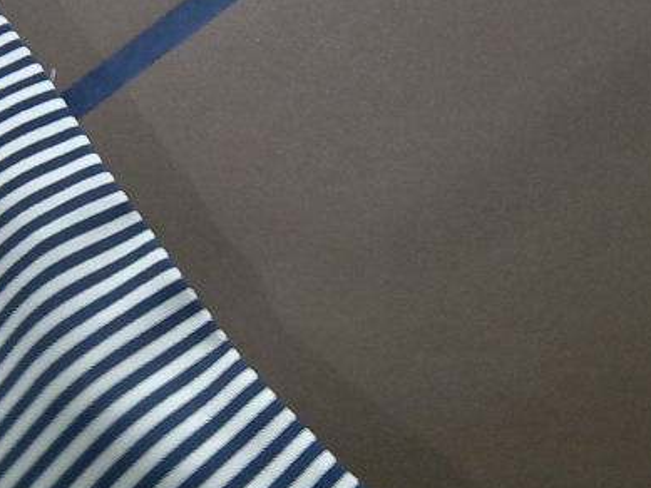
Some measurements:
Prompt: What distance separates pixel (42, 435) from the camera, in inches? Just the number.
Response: 6.5

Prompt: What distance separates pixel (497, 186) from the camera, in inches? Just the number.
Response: 7.6

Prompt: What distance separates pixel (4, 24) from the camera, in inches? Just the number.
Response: 7.8

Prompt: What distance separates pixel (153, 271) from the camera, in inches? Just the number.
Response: 7.0

